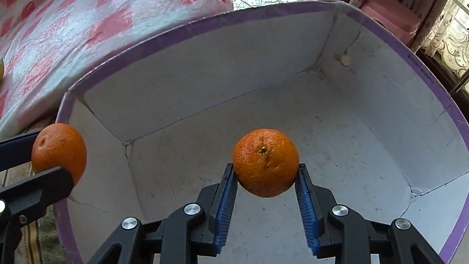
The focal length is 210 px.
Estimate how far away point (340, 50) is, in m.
0.25
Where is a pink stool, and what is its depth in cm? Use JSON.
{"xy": [384, 9], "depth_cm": 75.7}
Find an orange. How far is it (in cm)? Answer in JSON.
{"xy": [264, 158], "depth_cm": 10.1}
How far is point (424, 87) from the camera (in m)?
0.17
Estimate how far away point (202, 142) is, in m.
0.23
